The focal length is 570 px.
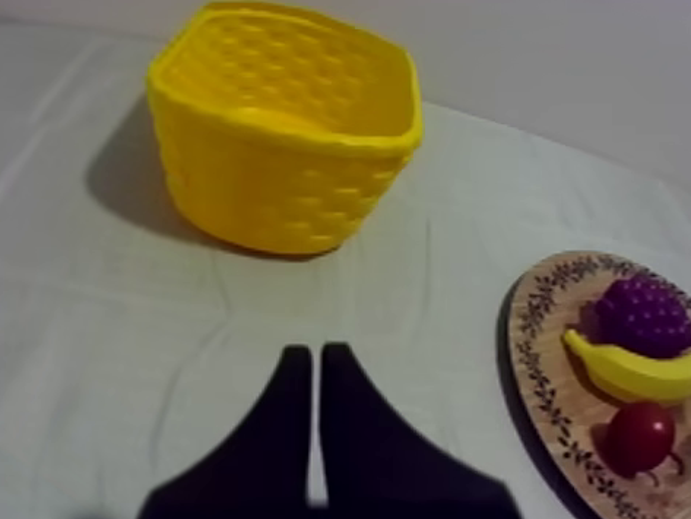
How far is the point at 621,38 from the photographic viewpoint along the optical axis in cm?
64.7

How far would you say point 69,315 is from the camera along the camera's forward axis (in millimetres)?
322

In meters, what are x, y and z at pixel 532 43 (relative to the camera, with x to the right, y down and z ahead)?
(0.242, -0.275, 0.657)

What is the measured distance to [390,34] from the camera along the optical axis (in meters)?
0.65

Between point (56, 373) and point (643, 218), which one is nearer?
point (56, 373)

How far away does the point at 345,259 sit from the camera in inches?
17.25

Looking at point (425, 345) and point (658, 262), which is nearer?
point (425, 345)

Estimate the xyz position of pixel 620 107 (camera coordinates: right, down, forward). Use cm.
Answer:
(39.0, -21.3, 70.8)

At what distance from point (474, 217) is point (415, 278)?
134 millimetres

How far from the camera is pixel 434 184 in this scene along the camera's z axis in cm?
56.7

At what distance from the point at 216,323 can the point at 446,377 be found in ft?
0.51

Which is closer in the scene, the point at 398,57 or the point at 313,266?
the point at 313,266

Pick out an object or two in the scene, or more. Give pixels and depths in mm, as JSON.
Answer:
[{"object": "pale wall", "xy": [636, 72], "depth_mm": 674}]

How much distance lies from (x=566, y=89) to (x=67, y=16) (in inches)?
26.01

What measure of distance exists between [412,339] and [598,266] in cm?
24.1

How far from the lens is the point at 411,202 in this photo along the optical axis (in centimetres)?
52.9

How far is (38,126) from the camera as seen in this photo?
0.46 m

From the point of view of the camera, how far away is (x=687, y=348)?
43.1 cm
